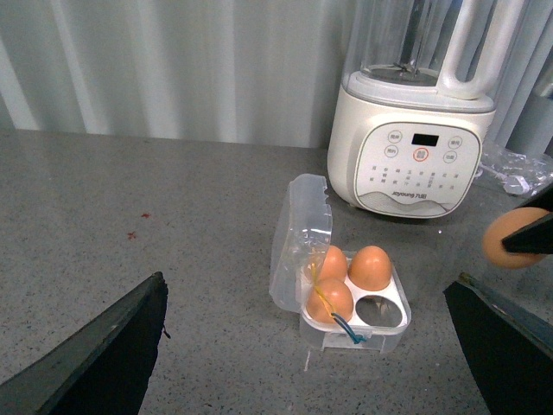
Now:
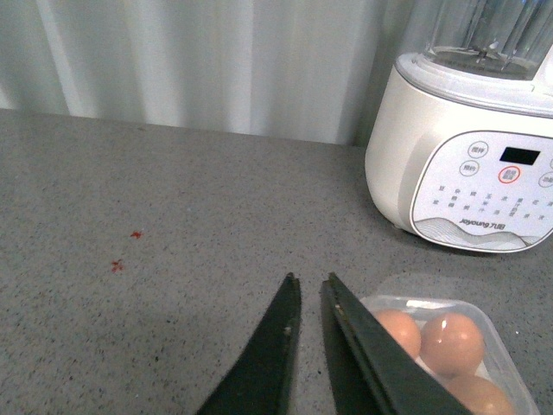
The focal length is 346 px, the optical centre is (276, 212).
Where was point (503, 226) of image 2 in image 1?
[425, 195]
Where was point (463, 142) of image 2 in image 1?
[383, 131]
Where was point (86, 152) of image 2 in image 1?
[102, 160]
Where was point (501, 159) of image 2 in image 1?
[412, 143]
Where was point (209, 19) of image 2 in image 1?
[199, 50]
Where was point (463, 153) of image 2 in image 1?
[385, 140]
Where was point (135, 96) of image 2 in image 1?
[141, 114]
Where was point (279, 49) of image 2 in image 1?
[257, 71]
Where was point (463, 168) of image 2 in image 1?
[387, 151]
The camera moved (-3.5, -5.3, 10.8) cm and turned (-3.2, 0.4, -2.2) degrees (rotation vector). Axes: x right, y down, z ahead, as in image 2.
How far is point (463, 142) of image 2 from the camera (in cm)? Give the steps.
Same point in image 1: (383, 131)
Lens distortion: small
Without the rotation = (383, 131) rotated by (3.2, -0.4, 2.2) degrees = (385, 115)
Disparity in x = 385 - 463 = -78 px
Pixels from centre = 385 - 276 = 109 px
Depth = (focal length * move right - pixels from centre * move ahead) / disparity = (346 * (-3.5) - 109 * 10.8) / (-78) = (-1211 - 1177.2) / (-78) = -2388.2 / (-78) = 30.6 cm
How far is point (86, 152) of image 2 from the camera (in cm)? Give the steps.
Same point in image 1: (102, 160)
Lens distortion: small
Without the rotation = (102, 160) rotated by (3.2, -0.4, 2.2) degrees = (100, 133)
Disparity in y = 133 - 152 = -19 px
Pixels from centre = 133 - 212 = -79 px
Depth = (focal length * move down - pixels from centre * move ahead) / disparity = (346 * (-5.3) - (-79) * 10.8) / (-19) = (-1833.8 - (-853.2)) / (-19) = -980.6 / (-19) = 51.6 cm
